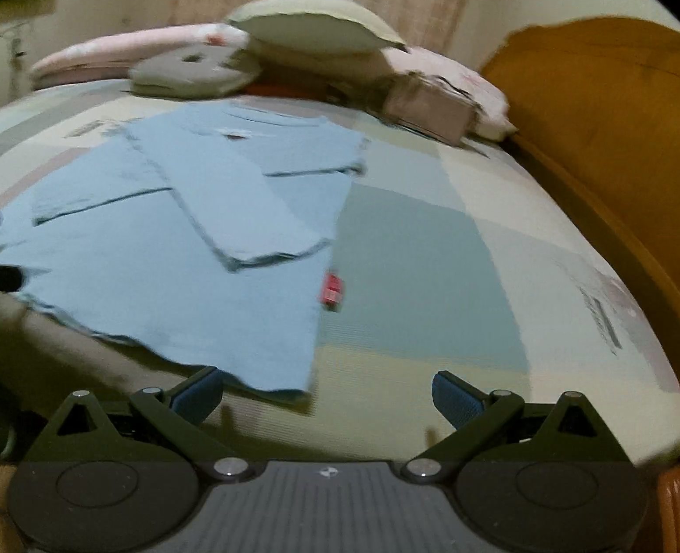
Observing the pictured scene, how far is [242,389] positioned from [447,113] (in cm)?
73.8

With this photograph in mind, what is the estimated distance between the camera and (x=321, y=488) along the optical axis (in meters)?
0.05

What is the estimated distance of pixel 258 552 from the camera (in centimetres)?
3.2

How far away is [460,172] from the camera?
0.53 m

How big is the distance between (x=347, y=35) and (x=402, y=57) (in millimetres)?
220

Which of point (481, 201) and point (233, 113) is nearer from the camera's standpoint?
point (481, 201)

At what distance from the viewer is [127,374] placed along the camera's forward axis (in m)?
0.14

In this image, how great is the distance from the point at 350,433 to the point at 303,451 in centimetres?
2.6

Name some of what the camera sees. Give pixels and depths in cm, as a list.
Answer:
- small red tag (333, 291): 22.0 cm
- bed sheet (428, 267): 27.2 cm

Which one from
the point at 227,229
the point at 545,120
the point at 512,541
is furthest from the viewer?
the point at 545,120

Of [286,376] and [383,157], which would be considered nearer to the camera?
[286,376]

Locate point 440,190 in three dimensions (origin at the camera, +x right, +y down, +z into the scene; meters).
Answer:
(0.139, -0.118, 0.425)

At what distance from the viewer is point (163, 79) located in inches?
22.25

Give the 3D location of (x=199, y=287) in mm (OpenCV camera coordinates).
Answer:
(-91, 7, 198)

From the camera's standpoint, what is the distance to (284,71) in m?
0.78

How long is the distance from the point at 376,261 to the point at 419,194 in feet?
0.57

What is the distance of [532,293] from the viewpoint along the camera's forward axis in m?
0.28

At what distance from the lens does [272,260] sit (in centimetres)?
23.4
